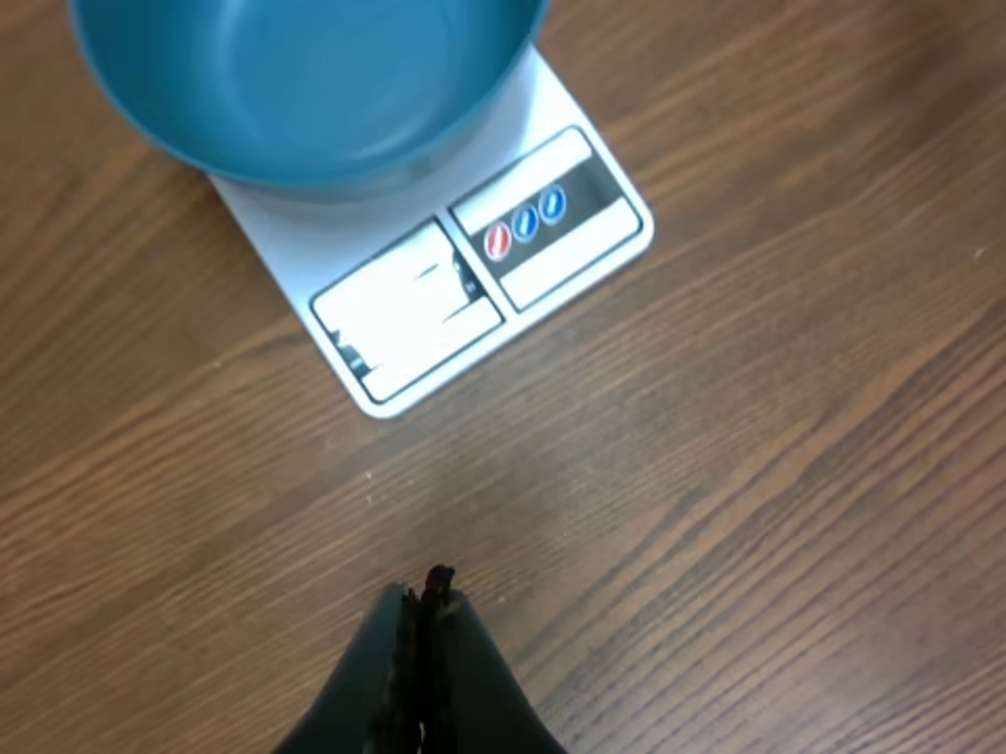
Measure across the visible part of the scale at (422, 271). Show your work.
Real span ≈ 15.1 cm
Opposite edges: (293, 304), (585, 115)
Span in pixels = √((585 - 293)² + (304 - 115)²) = 348 px
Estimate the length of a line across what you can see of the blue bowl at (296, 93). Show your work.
Real span ≈ 13.8 cm
Opposite edges: (107, 95), (493, 95)
Span in pixels = 493 - 107 = 386 px
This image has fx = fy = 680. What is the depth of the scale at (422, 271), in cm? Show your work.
Distance from the camera = focal length × real span / span in pixels = 680 × 15.1 / 348 = 29.5 cm
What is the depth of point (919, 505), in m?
0.289
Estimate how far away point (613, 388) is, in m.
0.303
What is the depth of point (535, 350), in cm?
30.7
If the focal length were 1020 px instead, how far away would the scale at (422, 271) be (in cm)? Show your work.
Distance from the camera = focal length × real span / span in pixels = 1020 × 15.1 / 348 = 44.3 cm
